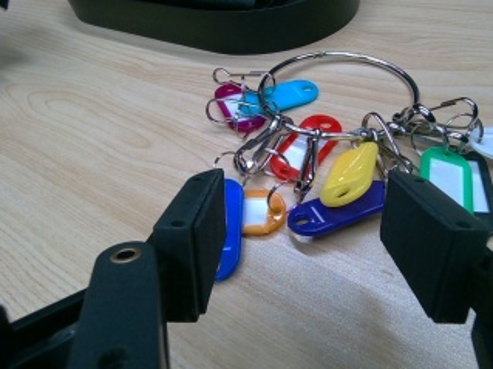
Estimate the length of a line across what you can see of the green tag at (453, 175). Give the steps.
Physical size ≈ 2.4 cm
Edges: (423, 152), (471, 188)
Size in the image = √((471 − 423)² + (188 − 152)²) = 60 px
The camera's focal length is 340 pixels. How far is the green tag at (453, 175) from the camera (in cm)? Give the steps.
Distance from the camera = focal length × physical size ÷ size in the image = 340 × 2.4 ÷ 60 = 13.6 cm
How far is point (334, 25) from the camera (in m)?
0.24
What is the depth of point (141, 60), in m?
0.25
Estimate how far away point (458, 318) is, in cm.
7.5
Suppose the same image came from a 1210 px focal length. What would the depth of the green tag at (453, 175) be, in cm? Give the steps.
Distance from the camera = focal length × physical size ÷ size in the image = 1210 × 2.4 ÷ 60 = 48.4 cm
